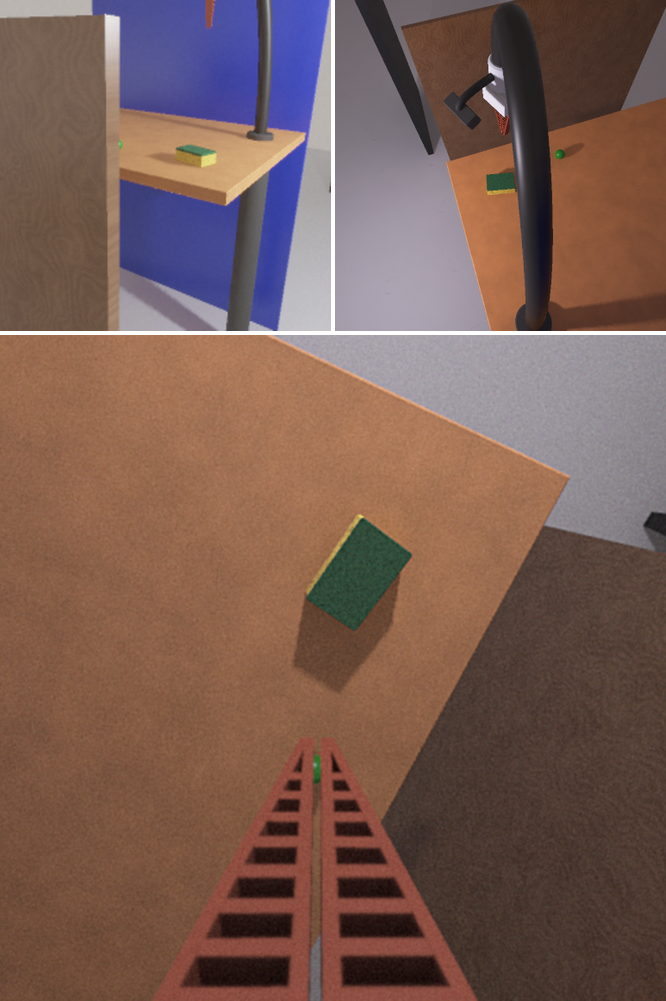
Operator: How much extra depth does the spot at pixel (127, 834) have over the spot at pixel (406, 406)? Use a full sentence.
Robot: Along the optical axis, the spot at pixel (127, 834) lies beyond the spot at pixel (406, 406) by 166 millimetres.
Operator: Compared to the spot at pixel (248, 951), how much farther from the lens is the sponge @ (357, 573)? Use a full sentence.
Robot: From the viewpoint, the sponge @ (357, 573) is farther than the spot at pixel (248, 951) by approximately 341 millimetres.
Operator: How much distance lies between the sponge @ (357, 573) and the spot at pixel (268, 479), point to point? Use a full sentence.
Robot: From the sponge @ (357, 573) to the spot at pixel (268, 479) it is 116 millimetres.
